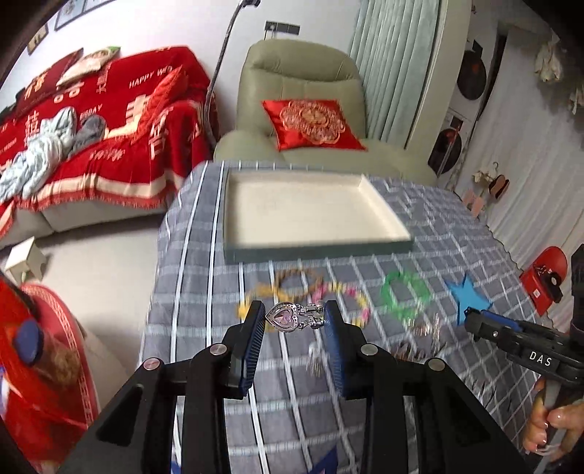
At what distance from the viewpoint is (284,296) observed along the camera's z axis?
26.1cm

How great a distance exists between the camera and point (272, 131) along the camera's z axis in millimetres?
1037

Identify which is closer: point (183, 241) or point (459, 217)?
point (183, 241)

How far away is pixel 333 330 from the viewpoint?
0.088 meters

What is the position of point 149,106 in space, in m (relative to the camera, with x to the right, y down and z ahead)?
(-0.656, -0.649, 0.708)

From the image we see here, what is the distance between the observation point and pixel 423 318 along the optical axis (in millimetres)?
264

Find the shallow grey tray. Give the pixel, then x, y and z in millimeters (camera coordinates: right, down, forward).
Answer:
(317, 250), at (30, 1, 297)

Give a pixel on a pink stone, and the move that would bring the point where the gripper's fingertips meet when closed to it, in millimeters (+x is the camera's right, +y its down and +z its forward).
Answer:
(288, 318), offset (-4, 5, -4)

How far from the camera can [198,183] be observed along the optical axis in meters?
0.403

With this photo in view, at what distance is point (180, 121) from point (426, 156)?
148.5cm

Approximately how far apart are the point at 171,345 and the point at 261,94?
3.980ft

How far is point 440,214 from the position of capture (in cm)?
48.1

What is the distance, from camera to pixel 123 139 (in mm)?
767

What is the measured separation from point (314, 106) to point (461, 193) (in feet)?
6.927

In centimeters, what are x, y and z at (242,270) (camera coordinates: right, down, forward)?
(-6.7, 2.7, 28.3)

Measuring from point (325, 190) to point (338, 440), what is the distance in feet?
1.399

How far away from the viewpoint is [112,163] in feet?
2.206

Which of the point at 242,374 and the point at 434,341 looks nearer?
the point at 242,374

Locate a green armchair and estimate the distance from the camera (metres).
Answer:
(301,76), 1.011 metres

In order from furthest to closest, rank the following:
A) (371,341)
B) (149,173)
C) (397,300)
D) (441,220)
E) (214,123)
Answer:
(214,123), (149,173), (441,220), (397,300), (371,341)

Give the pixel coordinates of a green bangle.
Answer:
(403, 295)
